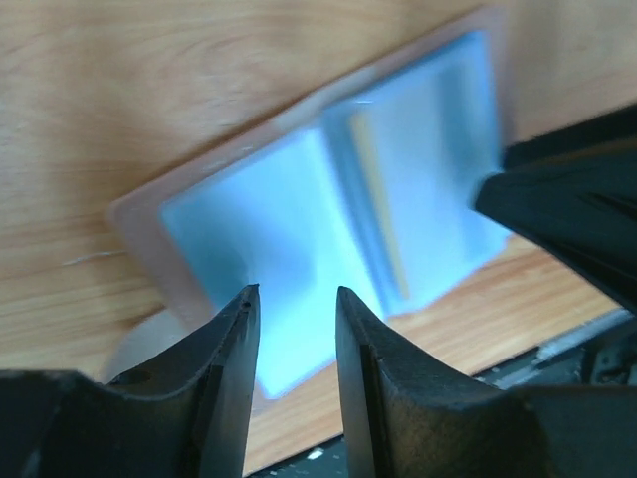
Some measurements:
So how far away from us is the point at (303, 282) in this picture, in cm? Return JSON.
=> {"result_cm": 16.2}
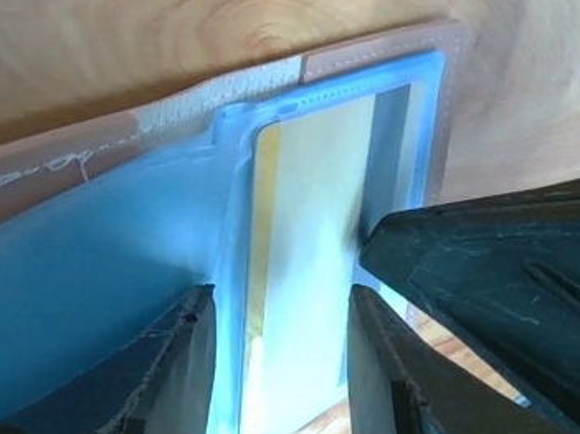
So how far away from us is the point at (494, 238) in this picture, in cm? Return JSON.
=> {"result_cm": 15.6}
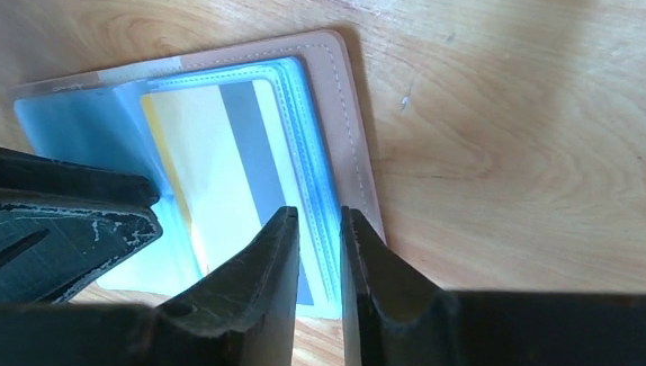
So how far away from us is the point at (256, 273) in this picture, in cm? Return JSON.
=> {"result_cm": 9.3}
